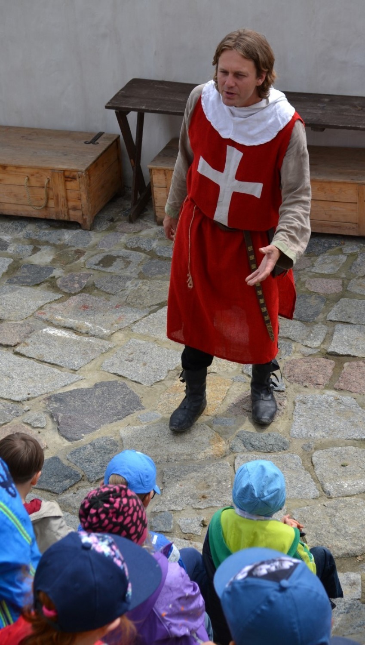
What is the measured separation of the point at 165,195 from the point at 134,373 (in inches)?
77.5

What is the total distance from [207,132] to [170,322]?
0.89 m

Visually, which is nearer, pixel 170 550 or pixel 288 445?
pixel 170 550

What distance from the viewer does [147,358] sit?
4219 millimetres

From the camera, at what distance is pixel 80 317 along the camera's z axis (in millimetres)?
4629

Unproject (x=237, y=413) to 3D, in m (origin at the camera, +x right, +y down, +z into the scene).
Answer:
(0.28, 0.45, 3.76)

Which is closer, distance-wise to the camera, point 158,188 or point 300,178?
point 300,178

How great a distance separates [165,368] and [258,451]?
859mm

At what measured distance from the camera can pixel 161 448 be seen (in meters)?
3.53

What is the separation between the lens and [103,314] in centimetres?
466

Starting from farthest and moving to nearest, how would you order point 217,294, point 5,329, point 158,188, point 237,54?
point 158,188
point 5,329
point 217,294
point 237,54

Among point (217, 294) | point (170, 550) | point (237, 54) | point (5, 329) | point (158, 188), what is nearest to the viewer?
point (170, 550)

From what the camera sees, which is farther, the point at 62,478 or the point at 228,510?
the point at 62,478

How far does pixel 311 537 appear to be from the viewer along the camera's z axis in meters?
2.98

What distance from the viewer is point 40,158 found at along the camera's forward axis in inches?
226

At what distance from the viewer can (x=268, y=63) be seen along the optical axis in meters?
2.88

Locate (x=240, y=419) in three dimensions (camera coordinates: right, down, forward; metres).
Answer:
(0.29, 0.48, 3.71)

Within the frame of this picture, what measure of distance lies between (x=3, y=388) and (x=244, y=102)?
6.51ft

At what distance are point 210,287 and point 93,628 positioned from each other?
206cm

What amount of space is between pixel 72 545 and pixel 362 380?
270 centimetres

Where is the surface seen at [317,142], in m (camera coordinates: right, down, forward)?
(1.04, -1.38, 5.76)

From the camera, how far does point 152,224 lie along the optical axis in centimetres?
582

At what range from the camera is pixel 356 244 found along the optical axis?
531 centimetres
